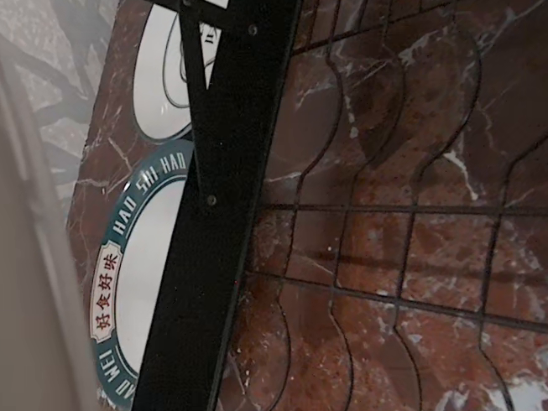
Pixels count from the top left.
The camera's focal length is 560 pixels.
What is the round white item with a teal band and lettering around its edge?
A plate
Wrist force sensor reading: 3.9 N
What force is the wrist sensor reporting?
3.9 N
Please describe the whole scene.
A reddish-brown marbled surface with pale veins fills much of the view. A dark wire rack with wavy bars lies across the right side, and a wide black bar runs down the middle. To the left of the bar, two round white items are partly hidden, one of them with a teal lettered rim.
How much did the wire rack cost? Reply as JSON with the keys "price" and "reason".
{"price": null, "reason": "The photo does not show what the rack cost, so I can't tell."}
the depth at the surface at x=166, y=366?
12.5 in, roughly.
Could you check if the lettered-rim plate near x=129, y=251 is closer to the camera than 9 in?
no
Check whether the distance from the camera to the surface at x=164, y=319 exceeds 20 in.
no
